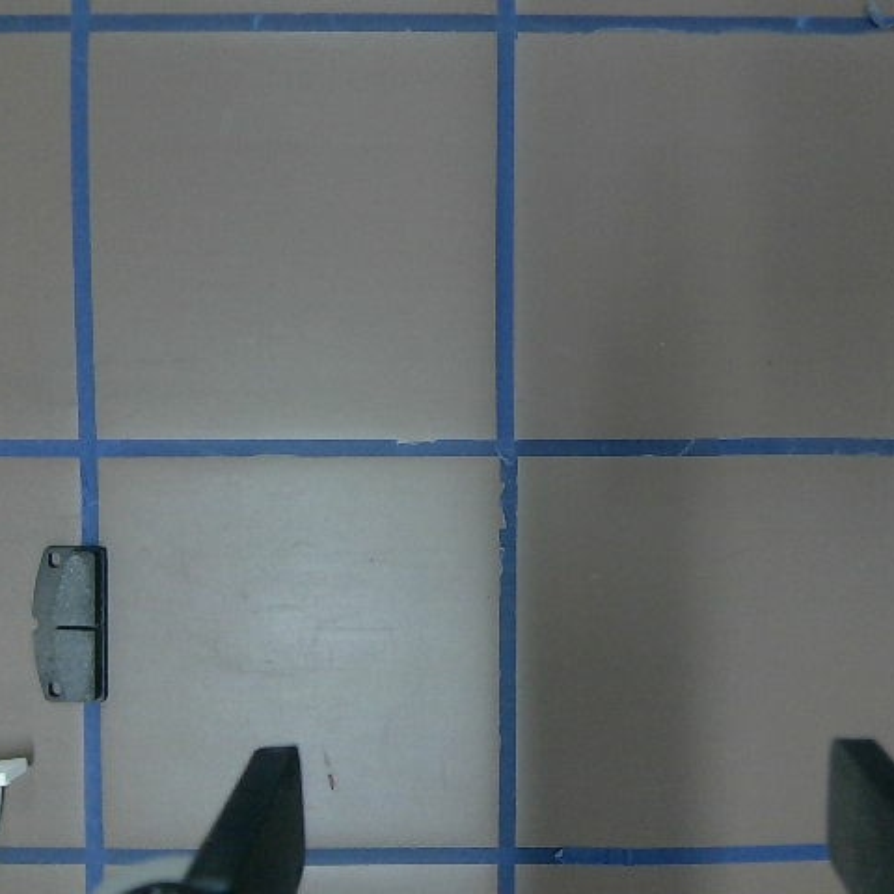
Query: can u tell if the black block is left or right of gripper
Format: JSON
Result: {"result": "left"}
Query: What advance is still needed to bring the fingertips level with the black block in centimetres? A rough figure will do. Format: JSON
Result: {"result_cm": 32}
